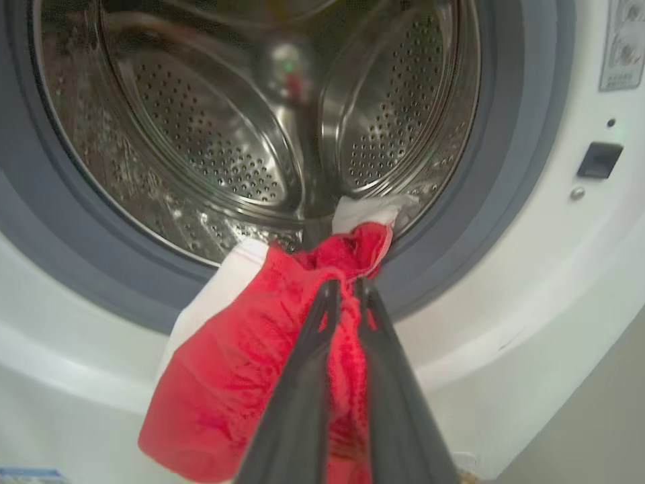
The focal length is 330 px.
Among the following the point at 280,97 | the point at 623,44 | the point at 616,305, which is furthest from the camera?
the point at 280,97

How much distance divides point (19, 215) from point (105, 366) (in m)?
0.133

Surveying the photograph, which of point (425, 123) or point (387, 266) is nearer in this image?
point (387, 266)

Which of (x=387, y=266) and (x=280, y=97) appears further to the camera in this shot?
(x=280, y=97)

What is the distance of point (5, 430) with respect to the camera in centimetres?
29.0

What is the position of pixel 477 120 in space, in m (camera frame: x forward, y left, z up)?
(0.201, -0.100, 0.078)

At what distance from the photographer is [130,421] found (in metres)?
0.282

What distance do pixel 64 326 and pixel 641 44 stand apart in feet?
1.298

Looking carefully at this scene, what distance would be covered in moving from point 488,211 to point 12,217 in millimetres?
284

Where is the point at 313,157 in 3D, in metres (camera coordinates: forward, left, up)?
(0.538, 0.014, 0.139)

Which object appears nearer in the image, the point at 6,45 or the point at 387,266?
the point at 6,45

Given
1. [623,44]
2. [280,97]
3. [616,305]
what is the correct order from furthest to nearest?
1. [280,97]
2. [616,305]
3. [623,44]

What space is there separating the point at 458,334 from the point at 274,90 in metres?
0.414

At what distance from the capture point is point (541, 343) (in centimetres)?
24.8

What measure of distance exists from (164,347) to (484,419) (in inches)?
11.70

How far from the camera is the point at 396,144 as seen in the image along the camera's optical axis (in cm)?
52.2

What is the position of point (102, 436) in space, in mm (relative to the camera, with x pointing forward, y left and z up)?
(295, 193, -171)

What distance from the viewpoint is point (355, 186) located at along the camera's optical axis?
0.558 metres

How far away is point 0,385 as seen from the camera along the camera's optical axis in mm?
254

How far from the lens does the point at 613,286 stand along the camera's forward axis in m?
0.215

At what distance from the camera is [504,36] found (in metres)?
0.156

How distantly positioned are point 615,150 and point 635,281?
0.342 feet

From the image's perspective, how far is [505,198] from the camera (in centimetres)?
19.2
